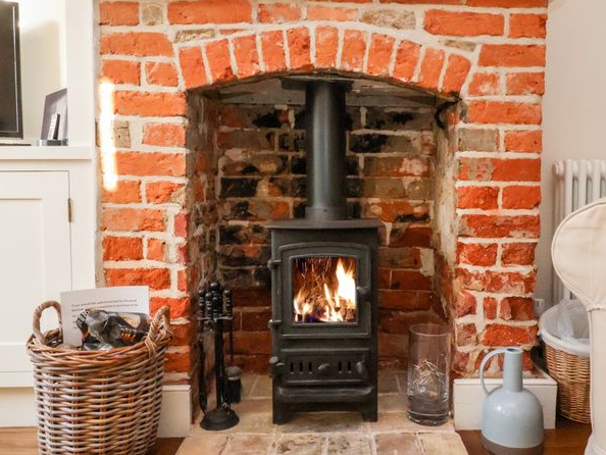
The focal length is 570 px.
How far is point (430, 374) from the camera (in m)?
1.966
